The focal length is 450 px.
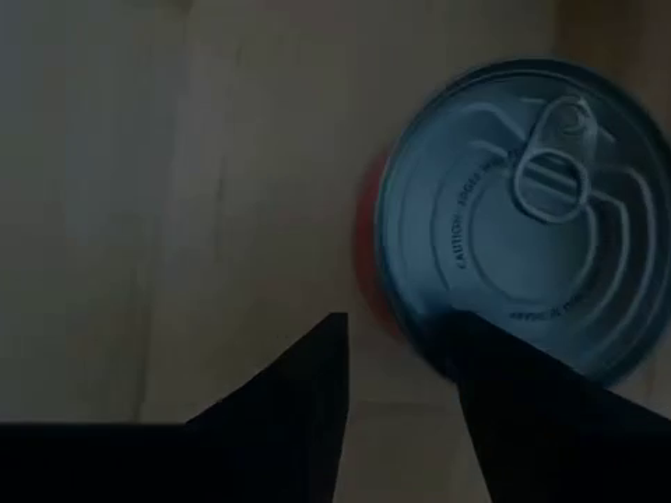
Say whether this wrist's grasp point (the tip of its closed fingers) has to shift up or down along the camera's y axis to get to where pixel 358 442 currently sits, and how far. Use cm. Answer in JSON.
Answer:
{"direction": "down", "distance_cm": 3.7}

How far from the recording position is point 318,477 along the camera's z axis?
0.07 m

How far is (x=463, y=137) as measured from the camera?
0.11 metres

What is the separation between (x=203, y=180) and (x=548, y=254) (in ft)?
0.30

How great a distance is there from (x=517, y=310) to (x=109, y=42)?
126 mm

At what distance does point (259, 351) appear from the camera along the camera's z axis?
0.13 m

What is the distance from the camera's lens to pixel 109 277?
12.1cm

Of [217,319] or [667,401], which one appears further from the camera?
[667,401]

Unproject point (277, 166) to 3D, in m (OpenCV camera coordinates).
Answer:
(-0.016, -0.024, 0.129)

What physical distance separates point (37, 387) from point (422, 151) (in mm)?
113

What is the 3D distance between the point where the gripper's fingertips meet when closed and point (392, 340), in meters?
0.03

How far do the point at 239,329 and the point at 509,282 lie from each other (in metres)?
0.07

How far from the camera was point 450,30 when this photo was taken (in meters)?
0.14

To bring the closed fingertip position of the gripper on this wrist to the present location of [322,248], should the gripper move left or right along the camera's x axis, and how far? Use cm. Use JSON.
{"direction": "left", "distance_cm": 2.0}

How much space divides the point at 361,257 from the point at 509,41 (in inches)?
3.33

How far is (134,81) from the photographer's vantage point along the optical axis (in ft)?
0.40

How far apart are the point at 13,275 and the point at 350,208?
0.09 meters

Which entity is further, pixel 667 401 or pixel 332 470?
pixel 667 401

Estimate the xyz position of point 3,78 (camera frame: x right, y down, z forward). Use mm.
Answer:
(-83, -43, 117)

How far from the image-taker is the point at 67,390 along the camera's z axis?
0.12m

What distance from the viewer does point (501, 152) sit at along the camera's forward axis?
109 mm

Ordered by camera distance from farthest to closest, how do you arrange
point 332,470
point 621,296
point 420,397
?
point 420,397
point 621,296
point 332,470

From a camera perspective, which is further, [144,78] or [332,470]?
[144,78]

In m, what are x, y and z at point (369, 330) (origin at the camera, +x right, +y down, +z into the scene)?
(0.010, 0.023, 0.133)

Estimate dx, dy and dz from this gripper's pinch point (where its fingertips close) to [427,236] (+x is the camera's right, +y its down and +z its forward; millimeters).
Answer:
(6, -23, -3)

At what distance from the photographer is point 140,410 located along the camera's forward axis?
0.401 feet

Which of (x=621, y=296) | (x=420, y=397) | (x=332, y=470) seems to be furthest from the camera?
(x=420, y=397)
